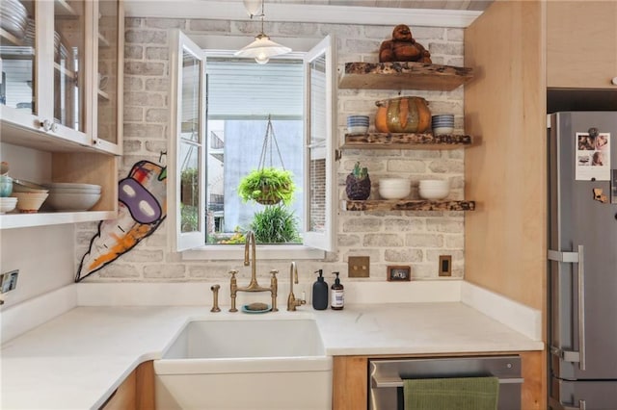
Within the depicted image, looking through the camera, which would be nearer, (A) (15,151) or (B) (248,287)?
(A) (15,151)

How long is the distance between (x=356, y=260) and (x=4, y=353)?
155cm

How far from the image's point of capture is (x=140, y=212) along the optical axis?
2096 millimetres

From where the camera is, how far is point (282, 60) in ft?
8.09

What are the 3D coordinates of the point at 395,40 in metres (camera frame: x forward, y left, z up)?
(2.01, -0.44, 0.83)

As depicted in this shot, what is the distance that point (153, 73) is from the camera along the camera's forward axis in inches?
83.0

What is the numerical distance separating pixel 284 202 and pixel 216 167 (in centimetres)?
85

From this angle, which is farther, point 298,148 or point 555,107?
point 298,148

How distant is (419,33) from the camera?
7.22 ft

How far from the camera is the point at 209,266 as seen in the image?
2.13m

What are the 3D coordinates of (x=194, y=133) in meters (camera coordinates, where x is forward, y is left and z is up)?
(2.12, 0.61, 0.38)

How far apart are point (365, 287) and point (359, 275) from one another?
0.07 metres

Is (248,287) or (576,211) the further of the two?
(248,287)

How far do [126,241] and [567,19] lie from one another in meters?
2.24

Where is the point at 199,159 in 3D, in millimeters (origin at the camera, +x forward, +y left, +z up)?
(2193, 601, 251)

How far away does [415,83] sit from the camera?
2.09 metres

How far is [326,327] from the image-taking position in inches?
68.4

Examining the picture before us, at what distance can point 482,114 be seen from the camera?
6.59 ft

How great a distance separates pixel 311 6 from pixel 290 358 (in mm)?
1748

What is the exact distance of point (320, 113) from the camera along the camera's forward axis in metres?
2.10

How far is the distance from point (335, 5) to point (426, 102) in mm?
706

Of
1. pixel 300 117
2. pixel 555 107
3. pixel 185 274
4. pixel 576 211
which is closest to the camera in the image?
pixel 576 211

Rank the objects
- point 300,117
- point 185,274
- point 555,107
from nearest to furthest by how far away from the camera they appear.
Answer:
1. point 555,107
2. point 185,274
3. point 300,117
